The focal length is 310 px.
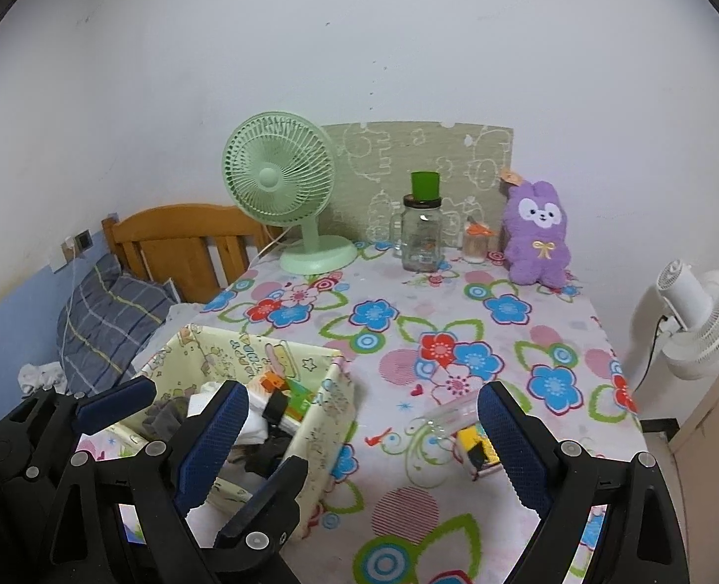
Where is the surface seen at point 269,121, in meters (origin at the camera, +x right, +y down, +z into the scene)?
(-0.147, -0.281, 0.429)

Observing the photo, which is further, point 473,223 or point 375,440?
point 473,223

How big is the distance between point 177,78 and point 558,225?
3.477ft

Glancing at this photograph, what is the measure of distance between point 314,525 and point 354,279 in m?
0.434

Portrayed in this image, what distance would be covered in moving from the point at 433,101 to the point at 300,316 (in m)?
0.502

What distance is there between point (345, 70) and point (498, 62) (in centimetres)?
32.4

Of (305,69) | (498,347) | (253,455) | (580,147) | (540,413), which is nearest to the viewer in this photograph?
(253,455)

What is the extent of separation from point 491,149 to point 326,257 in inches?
16.44

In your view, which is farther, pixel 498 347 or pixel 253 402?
pixel 498 347

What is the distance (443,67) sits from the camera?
48.1 centimetres

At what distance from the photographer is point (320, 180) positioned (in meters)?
0.480

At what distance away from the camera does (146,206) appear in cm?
90.2

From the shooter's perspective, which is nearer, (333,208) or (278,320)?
(278,320)

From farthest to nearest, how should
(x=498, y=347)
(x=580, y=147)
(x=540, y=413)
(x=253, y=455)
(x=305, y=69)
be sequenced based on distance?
(x=305, y=69) → (x=580, y=147) → (x=498, y=347) → (x=540, y=413) → (x=253, y=455)

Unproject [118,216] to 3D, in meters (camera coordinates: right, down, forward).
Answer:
(-1.038, -0.334, 0.983)

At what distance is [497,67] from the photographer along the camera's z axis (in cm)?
44.4

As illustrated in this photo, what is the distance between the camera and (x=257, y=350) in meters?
0.291

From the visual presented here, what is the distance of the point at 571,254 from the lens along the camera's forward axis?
58.8cm

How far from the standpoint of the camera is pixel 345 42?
499 millimetres

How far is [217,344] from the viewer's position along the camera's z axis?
0.304m

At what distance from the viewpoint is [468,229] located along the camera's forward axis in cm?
55.3

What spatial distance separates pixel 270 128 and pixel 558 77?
0.577 m

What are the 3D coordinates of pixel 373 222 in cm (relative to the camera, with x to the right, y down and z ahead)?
(3.4, -16.5, 71.2)
